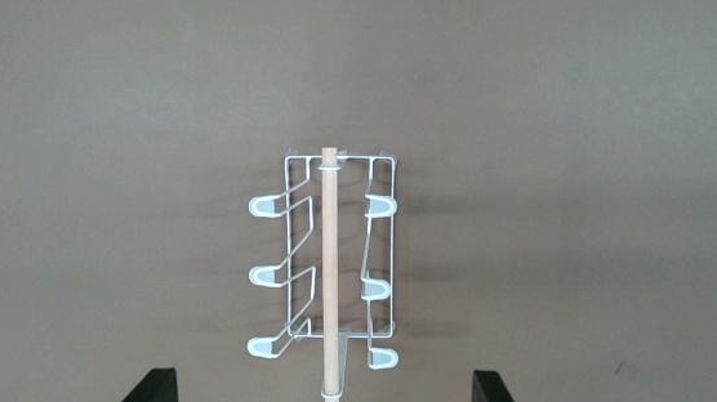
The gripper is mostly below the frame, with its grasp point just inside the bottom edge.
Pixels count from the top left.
### tool tip to the wooden dowel, distance please
29.5 centimeters

